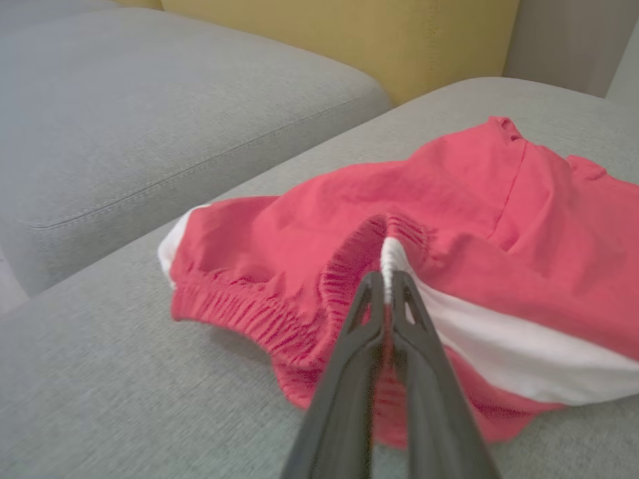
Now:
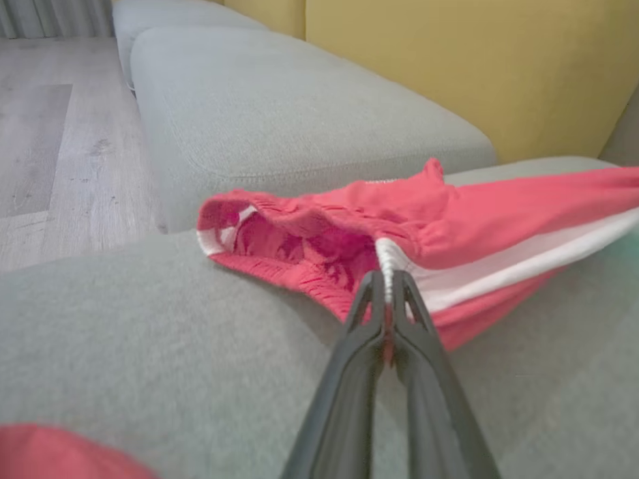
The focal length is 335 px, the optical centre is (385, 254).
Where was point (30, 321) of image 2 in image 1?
out of view
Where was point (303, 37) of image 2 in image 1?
[158, 6]
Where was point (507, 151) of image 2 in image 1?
[401, 89]
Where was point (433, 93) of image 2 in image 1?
[308, 39]
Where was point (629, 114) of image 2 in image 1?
[525, 12]
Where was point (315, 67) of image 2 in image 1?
[156, 44]
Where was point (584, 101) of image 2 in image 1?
[467, 10]
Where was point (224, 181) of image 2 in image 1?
[46, 233]
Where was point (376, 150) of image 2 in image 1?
[232, 135]
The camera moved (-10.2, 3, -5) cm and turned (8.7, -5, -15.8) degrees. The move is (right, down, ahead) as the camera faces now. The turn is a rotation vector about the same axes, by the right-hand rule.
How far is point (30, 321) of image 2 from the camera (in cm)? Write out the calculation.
Same point in image 1: out of view, so can't triangulate
Estimated depth ≈ 16.8 cm
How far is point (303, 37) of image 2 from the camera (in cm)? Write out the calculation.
Same point in image 1: (158, 6)
Lens distortion: too large to triangulate
Estimated depth ≈ 131.0 cm
